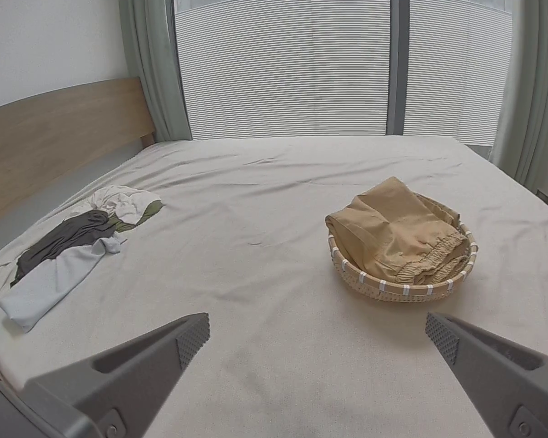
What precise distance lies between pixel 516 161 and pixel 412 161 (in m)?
0.956

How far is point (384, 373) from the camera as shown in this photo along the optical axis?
259 millimetres

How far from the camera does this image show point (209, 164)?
3.353 ft

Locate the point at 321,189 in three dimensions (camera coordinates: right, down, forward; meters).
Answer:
(0.147, -0.091, 0.713)

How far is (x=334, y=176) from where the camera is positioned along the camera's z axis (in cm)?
78.1

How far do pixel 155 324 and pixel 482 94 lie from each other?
5.832 ft

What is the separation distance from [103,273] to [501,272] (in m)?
0.875

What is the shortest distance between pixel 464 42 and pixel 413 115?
1.794 ft

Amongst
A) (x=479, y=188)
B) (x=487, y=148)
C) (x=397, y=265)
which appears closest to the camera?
(x=397, y=265)

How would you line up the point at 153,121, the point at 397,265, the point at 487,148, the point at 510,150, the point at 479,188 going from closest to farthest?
the point at 397,265 → the point at 479,188 → the point at 510,150 → the point at 487,148 → the point at 153,121

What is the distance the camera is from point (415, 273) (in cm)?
29.4

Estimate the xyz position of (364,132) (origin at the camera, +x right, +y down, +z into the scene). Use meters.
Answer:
(0.569, -0.554, 1.361)

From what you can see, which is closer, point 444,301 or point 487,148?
point 444,301

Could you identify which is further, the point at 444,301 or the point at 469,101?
the point at 469,101

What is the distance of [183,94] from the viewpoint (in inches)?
57.78

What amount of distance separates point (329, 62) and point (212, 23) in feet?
2.603

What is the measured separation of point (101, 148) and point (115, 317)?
1.125m

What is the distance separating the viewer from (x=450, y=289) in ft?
0.891

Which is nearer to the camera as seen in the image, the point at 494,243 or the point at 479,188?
the point at 494,243

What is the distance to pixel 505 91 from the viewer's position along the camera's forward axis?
0.823 metres

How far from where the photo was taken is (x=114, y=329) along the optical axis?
383mm

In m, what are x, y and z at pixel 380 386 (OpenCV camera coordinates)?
(0.126, 0.220, 0.247)

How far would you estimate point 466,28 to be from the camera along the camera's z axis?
76.9 centimetres
